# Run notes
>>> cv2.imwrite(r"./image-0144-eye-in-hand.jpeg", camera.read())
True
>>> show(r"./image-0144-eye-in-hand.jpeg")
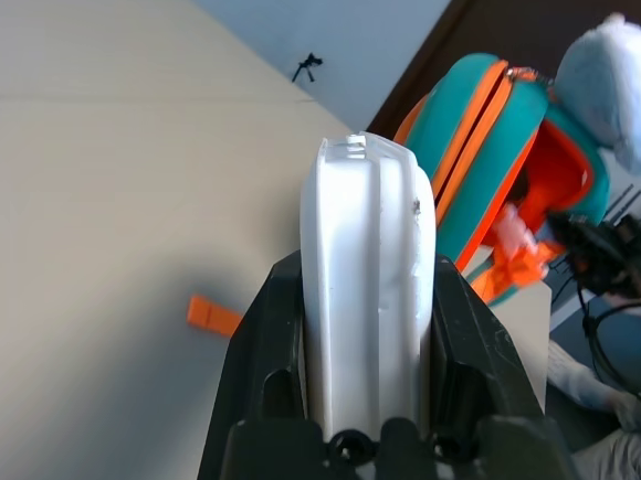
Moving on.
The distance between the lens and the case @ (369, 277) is 8.8 cm.
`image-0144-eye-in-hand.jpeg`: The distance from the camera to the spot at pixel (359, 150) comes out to 9.8 cm.
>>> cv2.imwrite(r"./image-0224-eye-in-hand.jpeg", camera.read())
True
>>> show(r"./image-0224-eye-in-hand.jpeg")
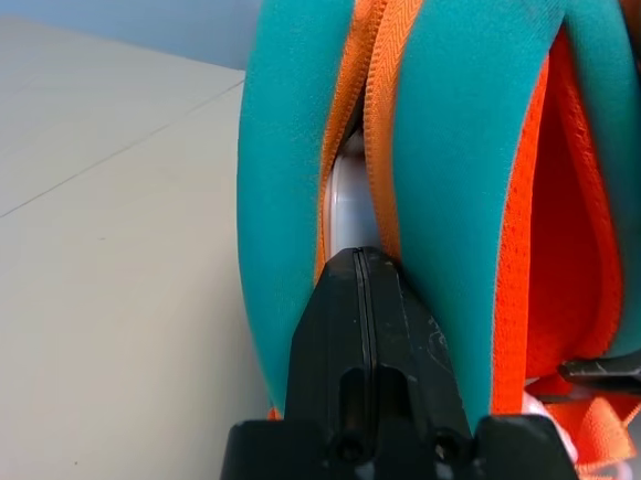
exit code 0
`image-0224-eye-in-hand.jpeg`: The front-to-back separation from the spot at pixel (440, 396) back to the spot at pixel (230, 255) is 28.9 cm.
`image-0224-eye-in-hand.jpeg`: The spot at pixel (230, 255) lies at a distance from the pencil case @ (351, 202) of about 26.5 cm.
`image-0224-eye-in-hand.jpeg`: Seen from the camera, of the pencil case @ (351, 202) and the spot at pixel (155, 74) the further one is the spot at pixel (155, 74).
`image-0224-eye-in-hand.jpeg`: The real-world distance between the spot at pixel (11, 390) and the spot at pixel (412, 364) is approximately 27.7 cm.
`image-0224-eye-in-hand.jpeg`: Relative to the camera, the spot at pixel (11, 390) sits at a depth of 25.4 cm.
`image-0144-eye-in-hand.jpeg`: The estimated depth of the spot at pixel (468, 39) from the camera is 215.1 cm.
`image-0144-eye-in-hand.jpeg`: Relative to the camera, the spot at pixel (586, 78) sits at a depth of 30.2 cm.
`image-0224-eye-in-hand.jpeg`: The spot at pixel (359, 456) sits 5.9 cm from the camera.
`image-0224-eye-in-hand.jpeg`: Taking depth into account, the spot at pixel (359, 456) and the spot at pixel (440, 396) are 1.6 cm apart.
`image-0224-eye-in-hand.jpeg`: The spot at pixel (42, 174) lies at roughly 43.8 cm from the camera.
